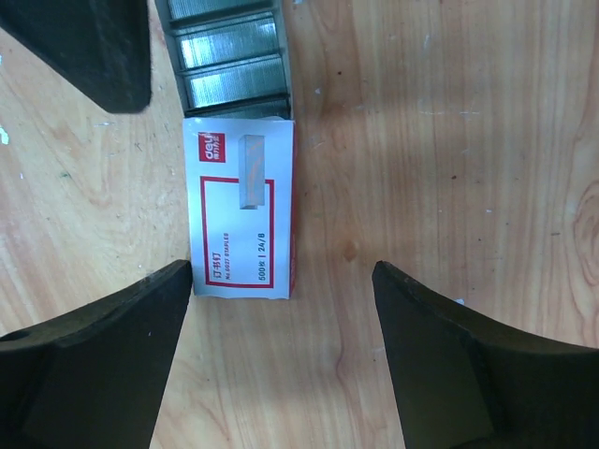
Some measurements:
Question: How long is the small white-and-red cardboard box @ x=238, y=158 at its longest point? Roughly is fine. Spell it out.
Answer: seven centimetres

Question: the small white-and-red cardboard box @ x=238, y=158, width
Roughly is fine. Spell it out.
Answer: four centimetres

Question: Depth reading at the small white-and-red cardboard box @ x=238, y=158? Roughly is fine. Spell it out.
Answer: thirteen centimetres

